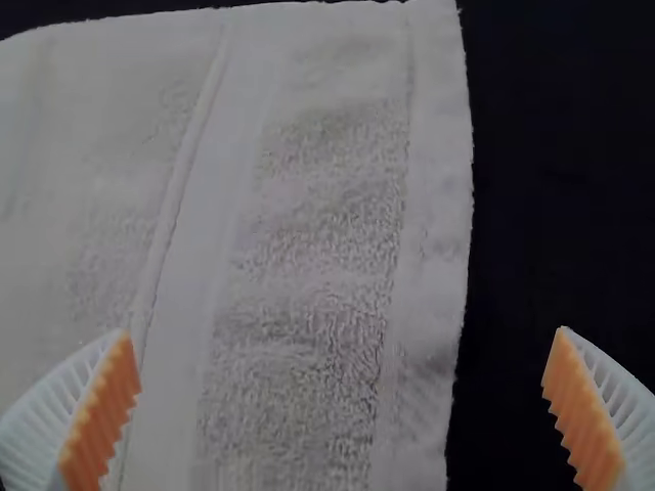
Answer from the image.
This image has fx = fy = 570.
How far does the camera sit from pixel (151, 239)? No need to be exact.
17 cm.

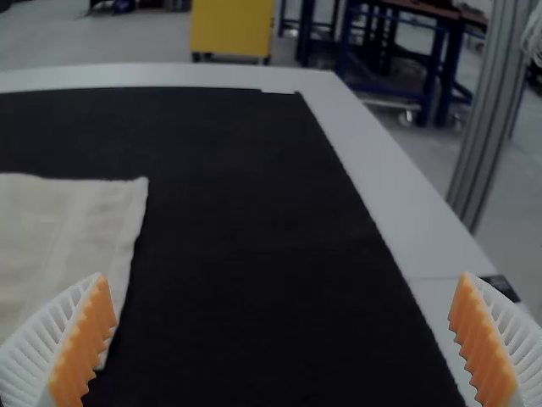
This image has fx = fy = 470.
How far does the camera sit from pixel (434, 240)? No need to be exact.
50 cm.

